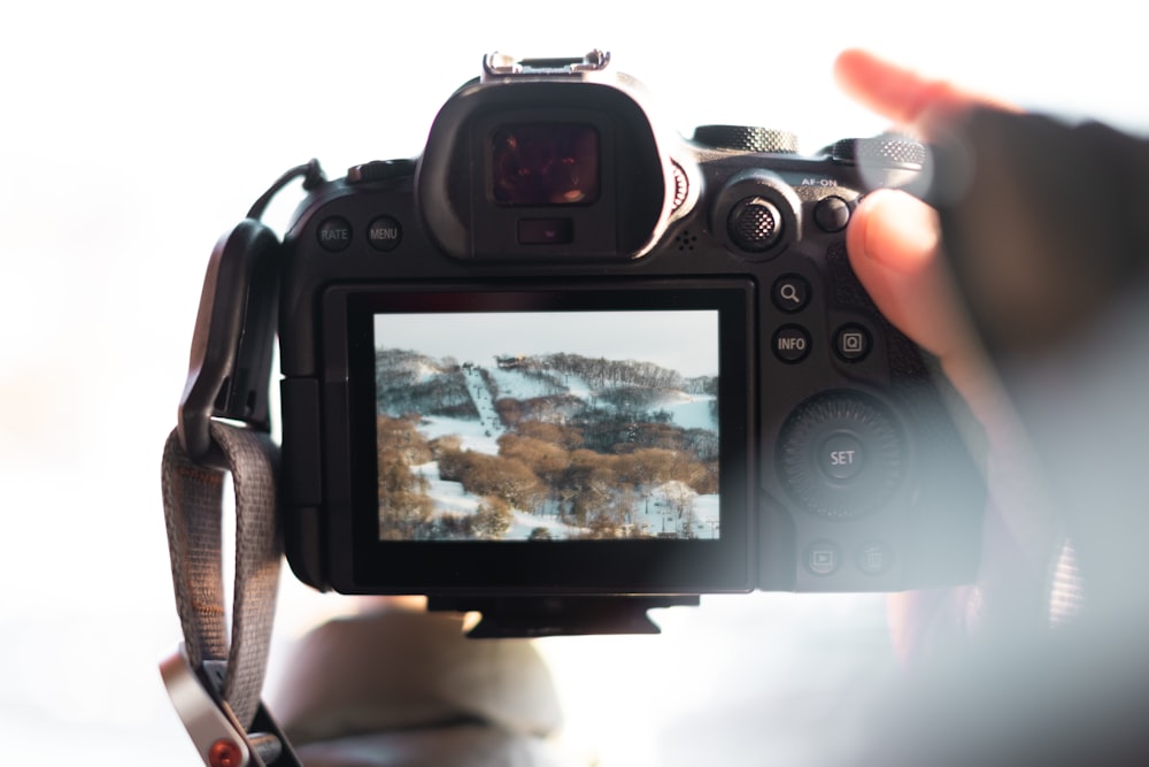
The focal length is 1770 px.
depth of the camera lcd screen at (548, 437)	13 inches
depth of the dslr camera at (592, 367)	13 inches
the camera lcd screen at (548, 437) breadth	3 inches
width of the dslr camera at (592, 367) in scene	5 inches
